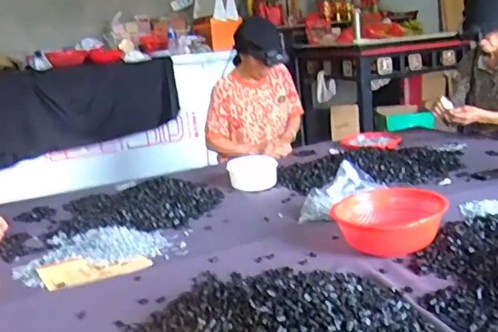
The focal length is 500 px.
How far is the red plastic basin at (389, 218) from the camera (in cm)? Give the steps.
Endpoints: (330, 210), (447, 209)
Actual size ≈ 25.1 cm
Size in pixels = √((447 − 330)² + (210 − 209)²) = 117 px
Depth = focal length × actual size / size in pixels = 500 × 25.1 / 117 = 107.3 cm
